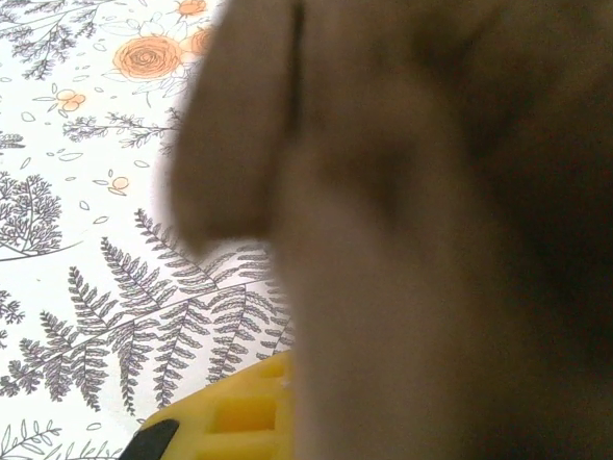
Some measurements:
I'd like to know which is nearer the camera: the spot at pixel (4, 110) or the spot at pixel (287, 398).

The spot at pixel (287, 398).

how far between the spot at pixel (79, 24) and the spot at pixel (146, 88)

7.6cm.

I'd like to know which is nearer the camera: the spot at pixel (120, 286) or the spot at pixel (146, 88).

The spot at pixel (120, 286).

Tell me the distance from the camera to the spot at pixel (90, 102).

22.3cm.

